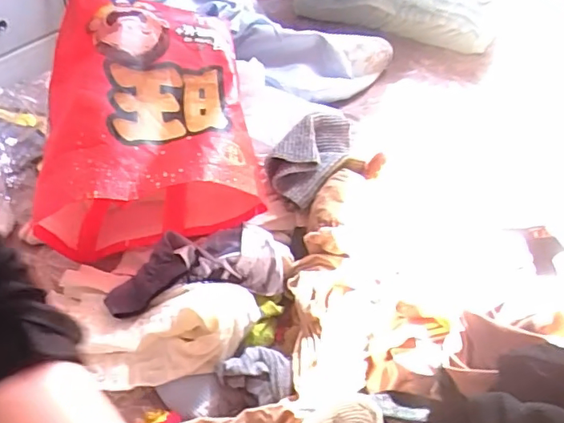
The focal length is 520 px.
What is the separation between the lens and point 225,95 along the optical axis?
0.622 m

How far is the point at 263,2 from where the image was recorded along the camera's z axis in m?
1.331

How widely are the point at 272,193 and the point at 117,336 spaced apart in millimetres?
254

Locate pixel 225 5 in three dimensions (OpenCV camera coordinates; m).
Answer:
(-0.101, -0.369, 0.925)

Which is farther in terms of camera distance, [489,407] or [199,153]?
[199,153]

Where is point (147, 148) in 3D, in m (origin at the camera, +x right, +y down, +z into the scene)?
(-0.151, -0.070, 0.577)

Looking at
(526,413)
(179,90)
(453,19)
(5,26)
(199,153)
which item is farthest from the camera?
(5,26)

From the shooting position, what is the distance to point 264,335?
1.837 feet

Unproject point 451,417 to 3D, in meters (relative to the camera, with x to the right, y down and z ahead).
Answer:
(0.124, 0.151, 0.380)

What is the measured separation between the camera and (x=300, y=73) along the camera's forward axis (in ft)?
3.185

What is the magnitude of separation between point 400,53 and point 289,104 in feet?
1.174

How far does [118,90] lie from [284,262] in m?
0.283

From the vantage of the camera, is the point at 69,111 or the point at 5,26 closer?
the point at 69,111

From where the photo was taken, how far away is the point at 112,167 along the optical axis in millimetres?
551

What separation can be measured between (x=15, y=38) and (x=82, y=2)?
0.792m

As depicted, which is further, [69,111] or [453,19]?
[453,19]

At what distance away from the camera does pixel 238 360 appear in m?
0.486

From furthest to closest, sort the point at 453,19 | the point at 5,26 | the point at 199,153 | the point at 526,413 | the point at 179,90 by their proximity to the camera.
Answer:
the point at 5,26 > the point at 453,19 > the point at 179,90 > the point at 199,153 > the point at 526,413

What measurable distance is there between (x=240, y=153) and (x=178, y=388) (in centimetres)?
25.8

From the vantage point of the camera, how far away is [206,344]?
1.630 ft

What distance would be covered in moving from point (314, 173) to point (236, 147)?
0.114m

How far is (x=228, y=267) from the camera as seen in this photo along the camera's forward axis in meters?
0.559

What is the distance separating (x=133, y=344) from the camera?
0.519m
